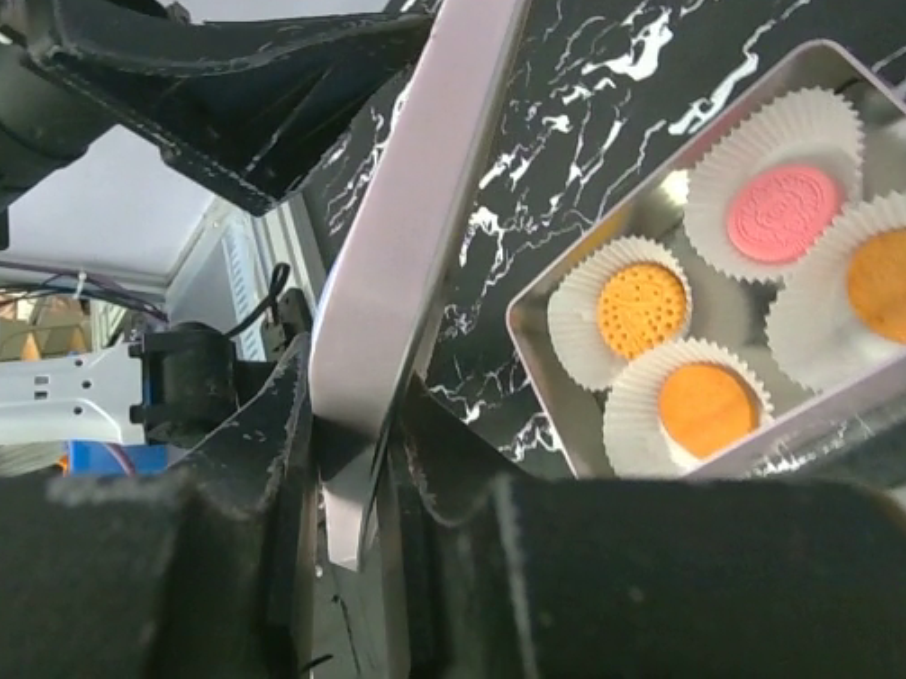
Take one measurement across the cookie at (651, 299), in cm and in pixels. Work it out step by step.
Real size: about 4.8 cm
Opposite edges: (598, 328), (681, 284)
Apparent size = sqrt((681 - 598)^2 + (328 - 284)^2) = 94 px
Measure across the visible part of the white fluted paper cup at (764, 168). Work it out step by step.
Real size: about 5.5 cm
Opposite edges: (728, 133), (826, 228)
Apparent size = sqrt((826 - 728)^2 + (228 - 133)^2) = 136 px
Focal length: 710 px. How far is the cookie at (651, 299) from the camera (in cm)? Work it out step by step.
Distance = focal length * real size / apparent size = 710 * 4.8 / 94 = 36.3 cm
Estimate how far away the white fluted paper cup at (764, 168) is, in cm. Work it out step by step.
Distance = focal length * real size / apparent size = 710 * 5.5 / 136 = 28.7 cm
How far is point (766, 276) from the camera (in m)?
0.291
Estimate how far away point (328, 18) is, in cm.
20.5
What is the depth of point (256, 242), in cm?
72.2
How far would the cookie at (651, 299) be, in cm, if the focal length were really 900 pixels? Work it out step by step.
Distance = focal length * real size / apparent size = 900 * 4.8 / 94 = 46.0 cm
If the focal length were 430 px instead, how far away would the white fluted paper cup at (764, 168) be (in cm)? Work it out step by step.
Distance = focal length * real size / apparent size = 430 * 5.5 / 136 = 17.4 cm
